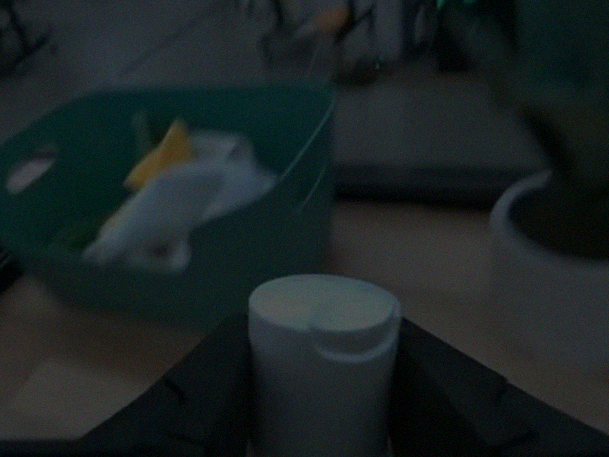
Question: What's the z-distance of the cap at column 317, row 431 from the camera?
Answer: 0.085 metres

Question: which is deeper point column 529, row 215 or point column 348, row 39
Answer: Point column 348, row 39

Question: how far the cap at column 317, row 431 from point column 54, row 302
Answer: 0.421 metres

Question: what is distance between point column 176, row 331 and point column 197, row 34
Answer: 4.026 metres

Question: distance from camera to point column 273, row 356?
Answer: 0.086 metres

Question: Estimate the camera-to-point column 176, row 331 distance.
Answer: 0.389 metres

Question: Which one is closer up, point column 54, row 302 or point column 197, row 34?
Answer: Point column 54, row 302

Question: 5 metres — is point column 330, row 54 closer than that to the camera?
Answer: Yes

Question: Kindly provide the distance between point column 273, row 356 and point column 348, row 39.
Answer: 3.441 metres

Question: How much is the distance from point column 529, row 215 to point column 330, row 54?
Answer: 2.997 metres

